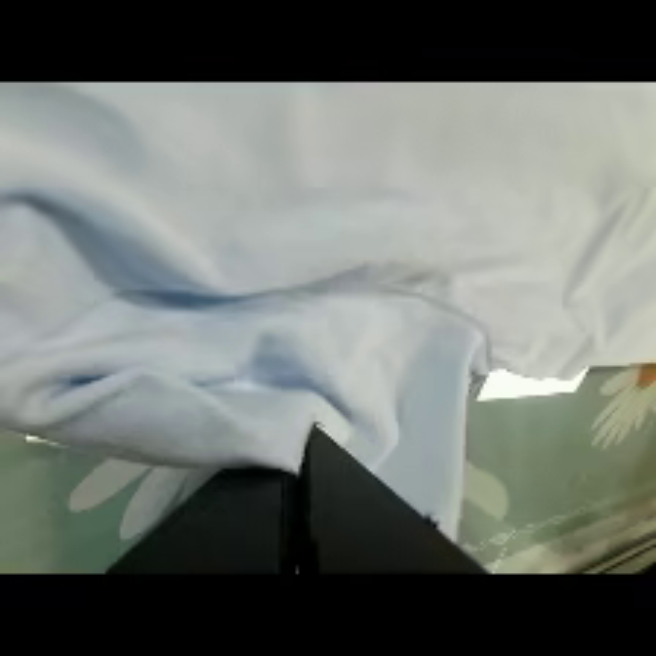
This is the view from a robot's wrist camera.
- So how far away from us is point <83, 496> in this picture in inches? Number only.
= 7.4
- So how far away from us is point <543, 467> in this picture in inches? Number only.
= 15.1
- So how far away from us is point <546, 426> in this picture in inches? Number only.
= 14.2
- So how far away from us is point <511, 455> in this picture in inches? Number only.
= 13.8
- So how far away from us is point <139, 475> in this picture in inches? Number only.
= 7.8
